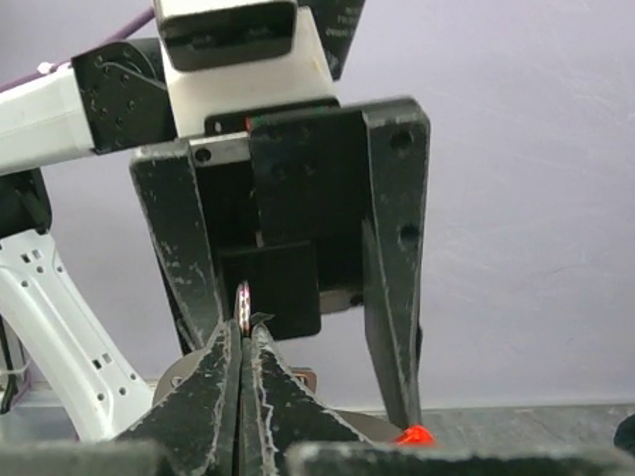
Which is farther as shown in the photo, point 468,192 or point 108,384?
point 468,192

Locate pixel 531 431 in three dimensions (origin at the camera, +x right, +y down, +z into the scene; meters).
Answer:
(0.239, 0.220, 0.711)

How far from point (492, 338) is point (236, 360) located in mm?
745

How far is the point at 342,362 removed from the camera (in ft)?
2.667

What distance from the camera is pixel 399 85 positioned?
70.2cm

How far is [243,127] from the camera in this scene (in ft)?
0.710

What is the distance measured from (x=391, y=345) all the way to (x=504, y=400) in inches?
27.27

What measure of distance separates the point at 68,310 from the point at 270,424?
0.435 metres

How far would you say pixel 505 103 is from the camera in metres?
0.714

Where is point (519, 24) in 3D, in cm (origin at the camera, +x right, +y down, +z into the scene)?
(21.2, -22.6, 68.8)

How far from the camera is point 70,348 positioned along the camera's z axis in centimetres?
45.7

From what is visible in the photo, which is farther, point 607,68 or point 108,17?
point 607,68

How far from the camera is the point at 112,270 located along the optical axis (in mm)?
752

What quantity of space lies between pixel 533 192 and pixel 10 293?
1.905 ft

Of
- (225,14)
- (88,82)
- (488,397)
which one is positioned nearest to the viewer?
(225,14)

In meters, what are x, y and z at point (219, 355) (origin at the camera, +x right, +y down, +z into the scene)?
(-0.019, 0.022, 0.115)

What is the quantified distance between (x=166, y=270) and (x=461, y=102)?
1.878ft

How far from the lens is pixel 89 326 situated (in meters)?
0.477

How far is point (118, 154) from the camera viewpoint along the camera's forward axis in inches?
27.74

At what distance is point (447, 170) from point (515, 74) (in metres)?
0.124

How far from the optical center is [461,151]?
0.729m

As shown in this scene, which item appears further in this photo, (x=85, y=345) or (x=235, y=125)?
(x=85, y=345)

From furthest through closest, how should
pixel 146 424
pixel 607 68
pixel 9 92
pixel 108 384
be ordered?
1. pixel 607 68
2. pixel 108 384
3. pixel 9 92
4. pixel 146 424
